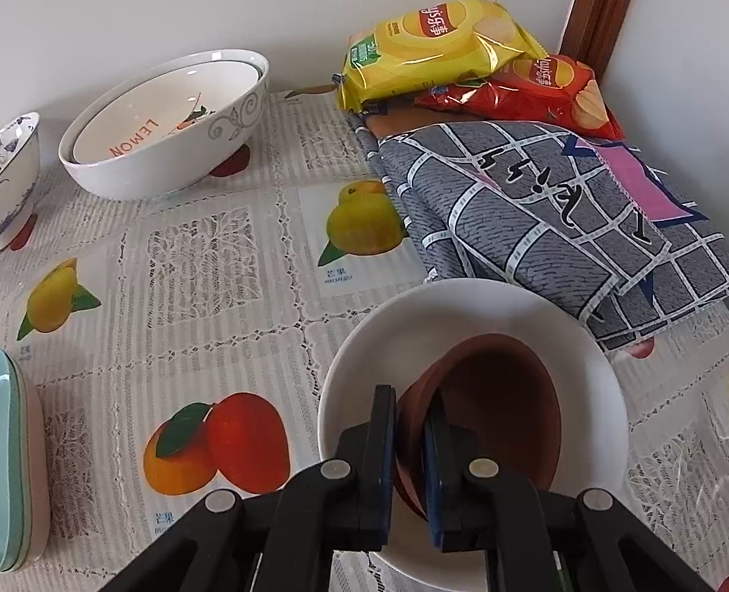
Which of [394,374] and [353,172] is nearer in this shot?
[394,374]

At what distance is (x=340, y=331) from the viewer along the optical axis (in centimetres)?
20.5

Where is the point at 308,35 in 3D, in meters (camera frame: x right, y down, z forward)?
(-0.071, -0.292, 0.341)

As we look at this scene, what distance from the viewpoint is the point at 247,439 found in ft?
0.56

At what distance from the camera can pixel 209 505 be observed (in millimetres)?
64

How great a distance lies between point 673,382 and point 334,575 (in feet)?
0.79

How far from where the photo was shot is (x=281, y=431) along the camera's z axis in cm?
17.4

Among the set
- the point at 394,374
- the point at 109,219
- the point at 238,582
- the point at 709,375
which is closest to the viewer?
the point at 238,582

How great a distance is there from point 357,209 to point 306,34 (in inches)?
10.18

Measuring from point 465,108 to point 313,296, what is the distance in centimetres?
23.7

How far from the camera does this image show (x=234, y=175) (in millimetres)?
284

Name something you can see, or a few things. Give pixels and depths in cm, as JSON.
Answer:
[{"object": "brown bowl", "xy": [501, 409], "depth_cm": 12.7}, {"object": "red chip bag", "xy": [539, 95], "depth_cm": 27.9}, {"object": "yellow bag", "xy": [441, 47], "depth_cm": 26.0}]

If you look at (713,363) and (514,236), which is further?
(713,363)

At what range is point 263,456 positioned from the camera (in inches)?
6.55

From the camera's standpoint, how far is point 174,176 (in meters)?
0.23

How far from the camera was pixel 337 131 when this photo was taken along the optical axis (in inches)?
12.48

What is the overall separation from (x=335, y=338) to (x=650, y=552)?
0.584 feet

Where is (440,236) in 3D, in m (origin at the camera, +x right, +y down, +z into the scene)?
(0.043, -0.035, 0.209)
